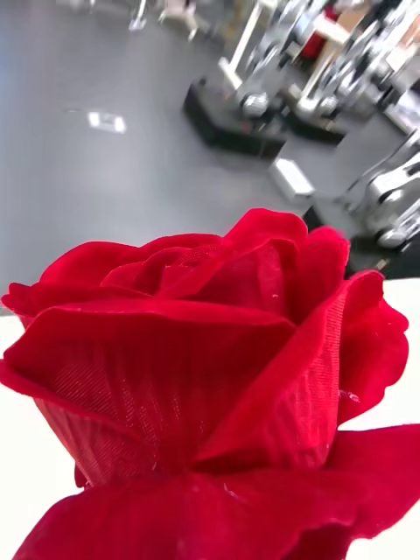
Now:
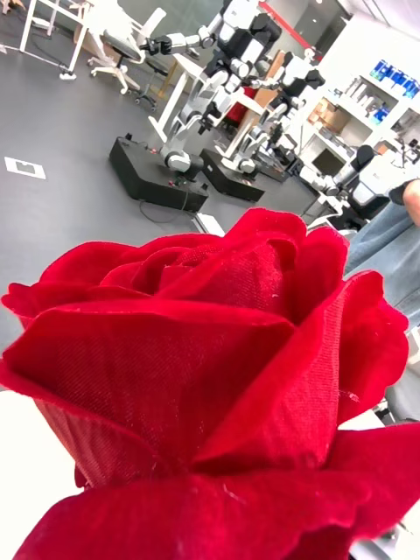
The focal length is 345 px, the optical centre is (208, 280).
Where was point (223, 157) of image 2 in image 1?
[301, 97]
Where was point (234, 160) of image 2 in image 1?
[313, 99]
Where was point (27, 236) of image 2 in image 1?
[114, 188]
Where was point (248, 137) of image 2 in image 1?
[329, 72]
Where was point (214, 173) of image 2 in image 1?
[291, 116]
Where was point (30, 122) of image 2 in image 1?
[106, 76]
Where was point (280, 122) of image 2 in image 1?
[367, 49]
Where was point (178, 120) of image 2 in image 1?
[255, 57]
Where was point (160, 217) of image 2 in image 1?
[236, 165]
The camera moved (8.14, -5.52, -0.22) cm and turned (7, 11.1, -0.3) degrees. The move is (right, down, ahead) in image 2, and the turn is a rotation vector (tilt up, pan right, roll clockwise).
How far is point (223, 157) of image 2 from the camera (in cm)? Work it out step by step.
Same point in image 1: (301, 97)
Lens distortion: small
Corrected for the turn = (301, 97) rotated by (-7, -11.1, 0.3) degrees = (230, 153)
Parallax in x = 230 - 223 = 7 px, too small to triangulate
Depth: about 423.1 cm
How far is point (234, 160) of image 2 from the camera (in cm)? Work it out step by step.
Same point in image 1: (313, 99)
Lens distortion: small
Corrected for the turn = (313, 99) rotated by (-7, -11.1, 0.3) degrees = (240, 156)
Parallax in x = 240 - 234 = 6 px, too small to triangulate
Depth: about 421.9 cm
